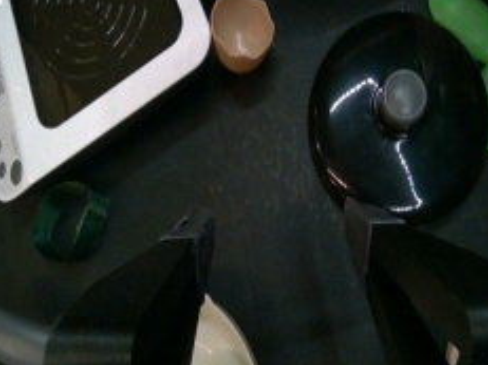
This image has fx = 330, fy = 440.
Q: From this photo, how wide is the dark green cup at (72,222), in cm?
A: About 4.7 centimeters.
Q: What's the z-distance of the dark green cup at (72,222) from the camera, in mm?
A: About 247 millimeters.
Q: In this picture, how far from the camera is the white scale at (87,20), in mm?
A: About 246 millimeters.
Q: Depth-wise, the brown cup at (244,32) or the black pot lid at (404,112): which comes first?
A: The black pot lid.
